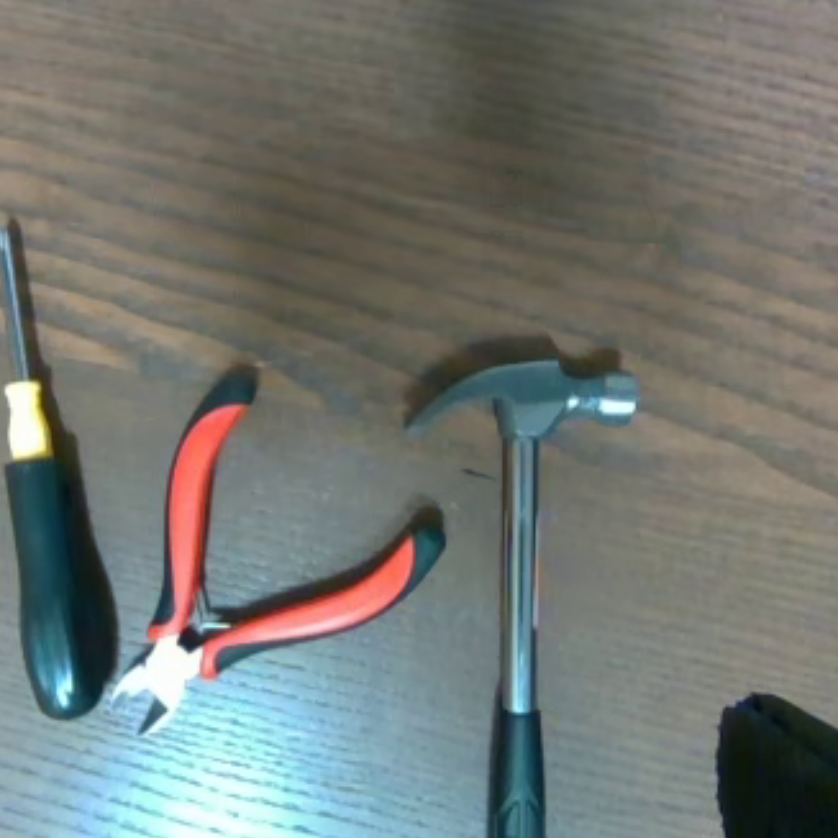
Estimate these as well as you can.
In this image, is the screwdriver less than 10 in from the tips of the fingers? Yep.
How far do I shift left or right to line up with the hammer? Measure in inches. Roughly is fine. Best guess: 3 in to the right.
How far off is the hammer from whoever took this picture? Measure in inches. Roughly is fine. Maybe 10 in.
